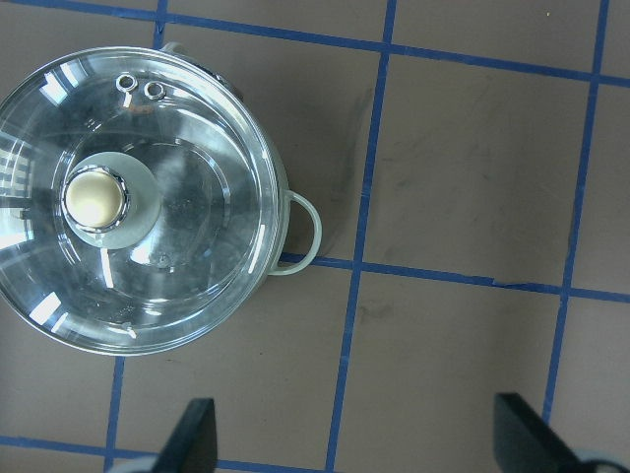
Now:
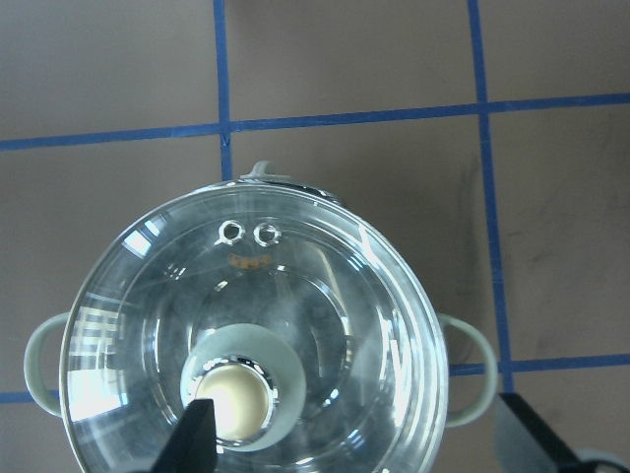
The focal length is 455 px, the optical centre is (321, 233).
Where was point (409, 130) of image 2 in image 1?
[320, 54]
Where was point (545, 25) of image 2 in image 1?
out of view
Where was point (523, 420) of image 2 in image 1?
on the gripper
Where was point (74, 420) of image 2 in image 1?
out of view
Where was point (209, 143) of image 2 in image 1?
[144, 27]
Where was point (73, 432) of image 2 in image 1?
out of view
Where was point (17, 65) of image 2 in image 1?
out of view
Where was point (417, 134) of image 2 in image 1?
[326, 58]
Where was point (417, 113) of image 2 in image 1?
[329, 40]
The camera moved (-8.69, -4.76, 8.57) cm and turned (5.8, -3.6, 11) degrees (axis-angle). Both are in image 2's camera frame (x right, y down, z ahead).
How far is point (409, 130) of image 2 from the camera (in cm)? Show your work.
Same point in image 1: (320, 54)
Lens distortion: small
Corrected for the turn = (320, 54) rotated by (-5.8, 3.6, -11) degrees = (319, 106)
Shift in x = 319 - 409 = -90 px
Pixels from centre = 319 - 321 = -2 px
Depth = (focal length · move right - pixels from centre · move ahead) / shift = (455 · (-8.69) - (-2) · 8.57) / (-90) = (-3953.95 - (-17.14)) / (-90) = -3936.81 / (-90) = 43.7 cm
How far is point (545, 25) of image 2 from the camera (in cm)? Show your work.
Same point in image 1: out of view, so can't triangulate
Depth ≈ 43.6 cm
